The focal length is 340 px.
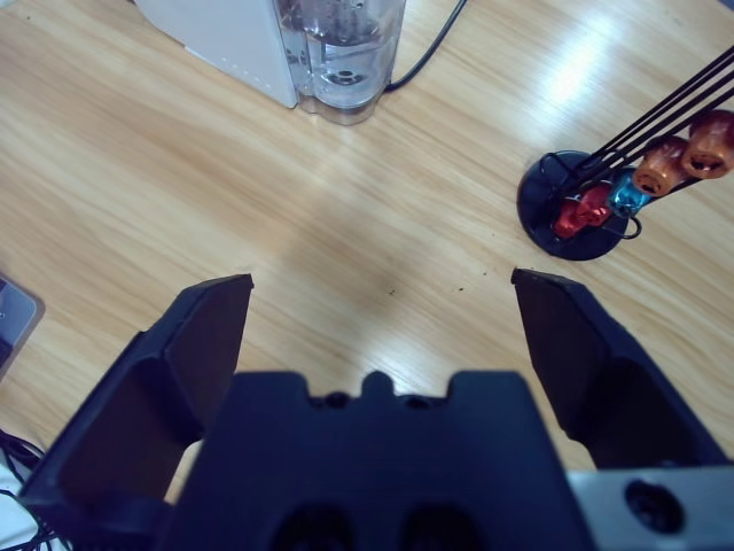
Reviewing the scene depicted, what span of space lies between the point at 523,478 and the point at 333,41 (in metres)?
0.284

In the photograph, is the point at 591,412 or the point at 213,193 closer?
the point at 591,412

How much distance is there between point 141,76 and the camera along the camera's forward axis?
324 mm

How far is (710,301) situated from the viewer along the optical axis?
0.338m

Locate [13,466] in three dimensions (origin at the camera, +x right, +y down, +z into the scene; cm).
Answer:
(-31.3, 15.1, 27.7)

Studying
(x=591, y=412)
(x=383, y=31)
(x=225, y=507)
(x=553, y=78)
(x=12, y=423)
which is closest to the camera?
(x=225, y=507)

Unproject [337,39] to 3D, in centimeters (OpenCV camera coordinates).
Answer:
(-2.7, -17.5, 23.6)

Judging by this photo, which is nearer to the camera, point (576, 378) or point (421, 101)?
point (576, 378)

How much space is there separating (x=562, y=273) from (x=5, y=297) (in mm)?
505

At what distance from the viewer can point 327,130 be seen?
1.088ft

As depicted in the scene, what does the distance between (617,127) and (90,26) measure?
1.805ft

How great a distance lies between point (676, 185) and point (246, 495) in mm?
282

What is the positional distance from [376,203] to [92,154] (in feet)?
0.882

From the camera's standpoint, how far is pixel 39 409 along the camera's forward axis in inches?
11.14

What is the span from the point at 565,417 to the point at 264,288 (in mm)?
271

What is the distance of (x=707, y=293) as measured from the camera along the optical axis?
33.9 centimetres

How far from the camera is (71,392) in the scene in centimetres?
28.7

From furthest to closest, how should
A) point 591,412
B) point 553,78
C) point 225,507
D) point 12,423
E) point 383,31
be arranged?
point 553,78, point 12,423, point 383,31, point 591,412, point 225,507

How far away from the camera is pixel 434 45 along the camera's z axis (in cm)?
34.5

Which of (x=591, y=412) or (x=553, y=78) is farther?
(x=553, y=78)

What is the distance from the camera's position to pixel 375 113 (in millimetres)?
337

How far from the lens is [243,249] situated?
0.313 metres

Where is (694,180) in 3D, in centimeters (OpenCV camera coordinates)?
(19.7, -6.9, 20.6)
